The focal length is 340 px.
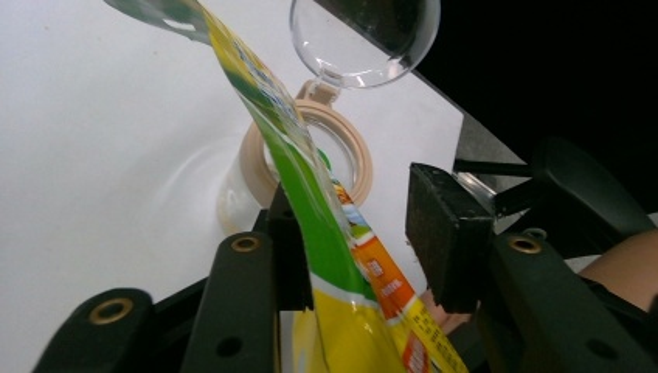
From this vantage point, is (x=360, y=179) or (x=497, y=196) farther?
(x=497, y=196)

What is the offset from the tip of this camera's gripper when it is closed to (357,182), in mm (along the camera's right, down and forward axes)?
(8, -10, 94)

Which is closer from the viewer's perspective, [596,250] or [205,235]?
[205,235]

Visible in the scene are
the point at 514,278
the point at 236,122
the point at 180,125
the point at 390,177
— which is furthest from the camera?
the point at 390,177

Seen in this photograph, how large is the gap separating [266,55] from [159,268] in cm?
22.4

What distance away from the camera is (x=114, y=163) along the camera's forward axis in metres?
0.235

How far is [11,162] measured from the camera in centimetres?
20.8

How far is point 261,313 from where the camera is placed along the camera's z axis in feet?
0.183

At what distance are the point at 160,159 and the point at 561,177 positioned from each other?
0.379 m

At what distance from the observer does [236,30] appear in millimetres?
334

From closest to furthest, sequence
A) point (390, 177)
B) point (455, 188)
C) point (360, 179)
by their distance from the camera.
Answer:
point (455, 188) → point (360, 179) → point (390, 177)

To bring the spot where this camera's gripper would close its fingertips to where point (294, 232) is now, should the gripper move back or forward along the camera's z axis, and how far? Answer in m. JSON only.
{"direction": "back", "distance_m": 0.031}

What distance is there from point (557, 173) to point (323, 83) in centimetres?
28.4

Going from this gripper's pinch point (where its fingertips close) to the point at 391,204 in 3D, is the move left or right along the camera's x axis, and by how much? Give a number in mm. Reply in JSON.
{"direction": "right", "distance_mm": 53}

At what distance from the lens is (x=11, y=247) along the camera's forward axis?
0.632 ft

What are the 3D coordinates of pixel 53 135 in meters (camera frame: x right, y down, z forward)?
(-0.185, -0.034, 0.225)

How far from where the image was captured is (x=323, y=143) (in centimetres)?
22.8

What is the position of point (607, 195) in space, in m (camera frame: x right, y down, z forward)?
(0.308, 0.009, 0.370)

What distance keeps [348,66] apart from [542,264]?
169 mm

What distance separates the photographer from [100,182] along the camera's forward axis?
0.226 meters

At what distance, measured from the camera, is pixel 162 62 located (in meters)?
0.283

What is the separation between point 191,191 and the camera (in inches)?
9.94

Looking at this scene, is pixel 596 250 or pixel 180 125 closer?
pixel 180 125

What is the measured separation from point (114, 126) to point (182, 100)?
0.056 meters

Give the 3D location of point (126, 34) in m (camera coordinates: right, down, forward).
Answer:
(-0.168, -0.126, 0.278)

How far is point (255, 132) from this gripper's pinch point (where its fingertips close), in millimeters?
98

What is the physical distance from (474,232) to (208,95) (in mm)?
270
